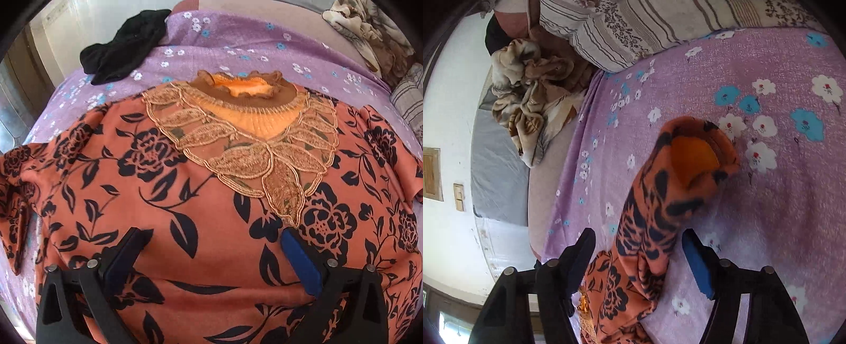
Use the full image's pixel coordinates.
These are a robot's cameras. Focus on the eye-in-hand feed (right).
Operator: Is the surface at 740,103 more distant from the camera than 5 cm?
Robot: yes
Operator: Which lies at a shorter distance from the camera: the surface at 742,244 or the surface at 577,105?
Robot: Pretty sure it's the surface at 742,244.
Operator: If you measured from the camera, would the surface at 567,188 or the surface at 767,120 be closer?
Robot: I'd say the surface at 767,120.
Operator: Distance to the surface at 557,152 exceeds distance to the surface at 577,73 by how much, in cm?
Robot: Depth difference is 7.9 cm.
